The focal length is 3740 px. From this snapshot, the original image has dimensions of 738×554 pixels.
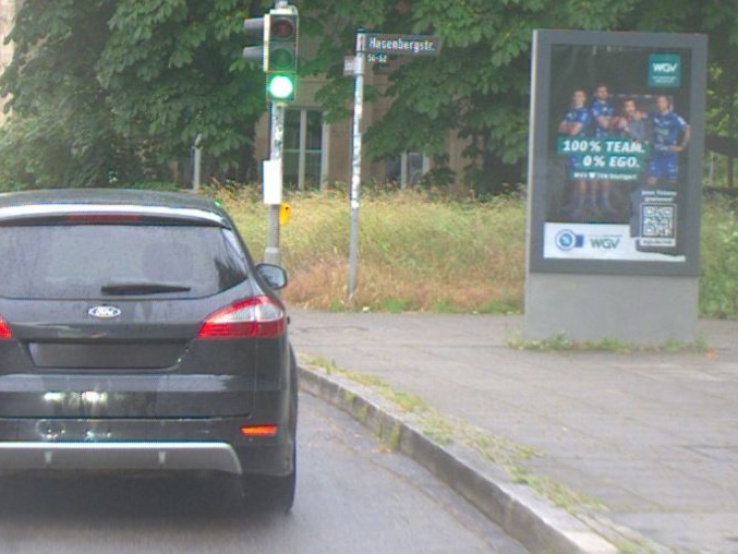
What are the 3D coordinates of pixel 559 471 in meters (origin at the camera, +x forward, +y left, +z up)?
(17.19, -0.87, -0.89)

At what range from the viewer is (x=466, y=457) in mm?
19184

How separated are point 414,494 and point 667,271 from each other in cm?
1284

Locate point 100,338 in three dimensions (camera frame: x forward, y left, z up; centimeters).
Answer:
(1576, 113, -26)

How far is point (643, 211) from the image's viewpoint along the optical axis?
30322 millimetres

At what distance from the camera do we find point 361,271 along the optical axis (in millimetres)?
39944

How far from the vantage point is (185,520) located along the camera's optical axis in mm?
16403

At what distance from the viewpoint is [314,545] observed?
51.0 feet

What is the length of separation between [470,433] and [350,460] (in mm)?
645

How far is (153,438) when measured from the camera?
15.9 m

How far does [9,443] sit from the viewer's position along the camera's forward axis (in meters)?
15.8

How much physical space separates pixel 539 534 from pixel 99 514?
1874 mm

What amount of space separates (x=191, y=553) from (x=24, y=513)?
3.75 ft

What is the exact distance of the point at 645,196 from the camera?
3034 cm

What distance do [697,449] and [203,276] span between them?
3671 mm

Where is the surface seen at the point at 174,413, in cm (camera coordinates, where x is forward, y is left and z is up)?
(1587, 82, -58)

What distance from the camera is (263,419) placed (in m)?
15.9

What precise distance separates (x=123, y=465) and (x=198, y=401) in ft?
1.38
